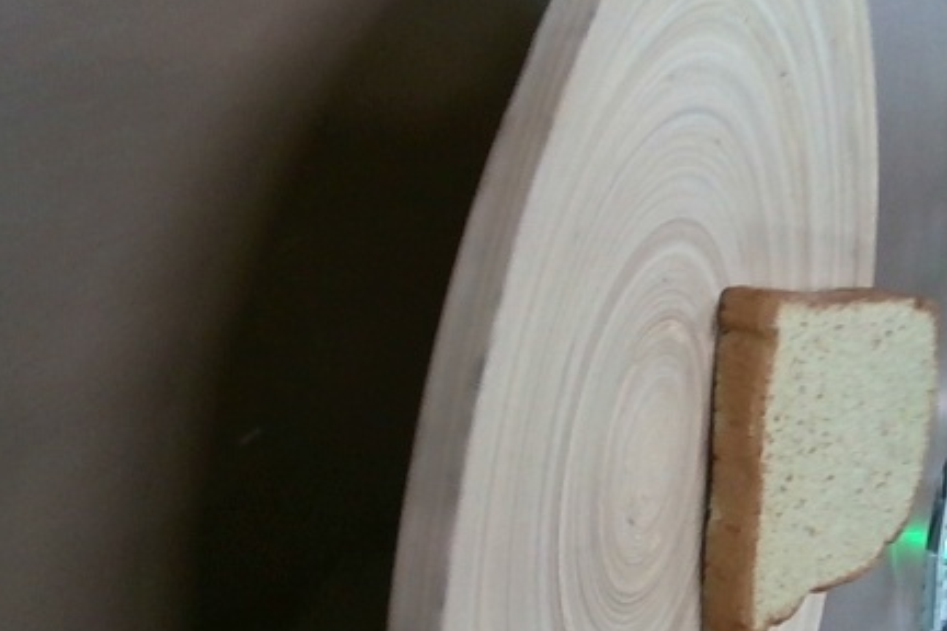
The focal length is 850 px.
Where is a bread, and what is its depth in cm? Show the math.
Pixel: (827, 452)
Endpoints: (810, 594), (831, 291)
Apparent size = sqrt((831 - 810)^2 + (594 - 291)^2) = 304 px
Actual size ≈ 9.8 cm
Depth = focal length * actual size / apparent size = 850 * 9.8 / 304 = 27.4 cm
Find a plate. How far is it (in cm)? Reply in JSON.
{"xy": [652, 288], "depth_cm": 20.1}
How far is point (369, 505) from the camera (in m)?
0.15
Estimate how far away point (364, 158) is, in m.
0.14
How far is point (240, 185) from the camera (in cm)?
12.1
